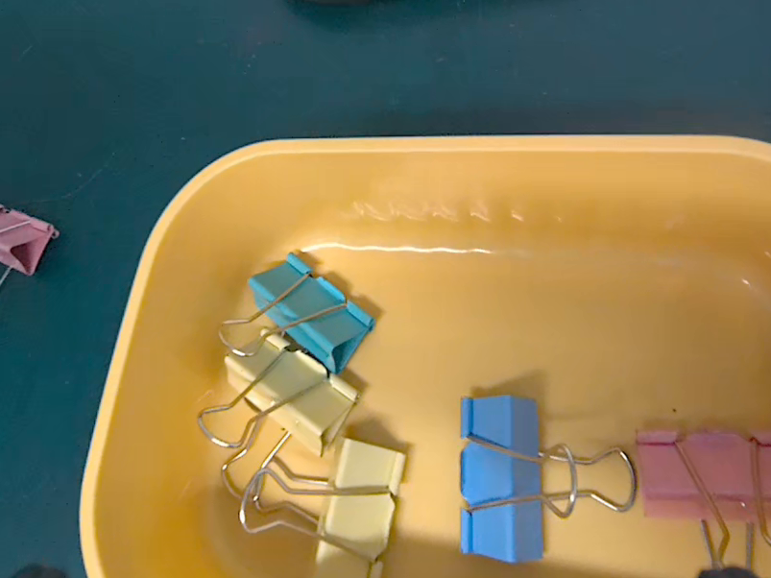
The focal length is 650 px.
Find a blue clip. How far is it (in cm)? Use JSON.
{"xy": [301, 303], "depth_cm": 28.1}
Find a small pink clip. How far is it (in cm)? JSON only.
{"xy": [0, 231], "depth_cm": 34.9}
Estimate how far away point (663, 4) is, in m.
0.307
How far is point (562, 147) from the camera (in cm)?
22.1
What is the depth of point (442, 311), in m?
0.278
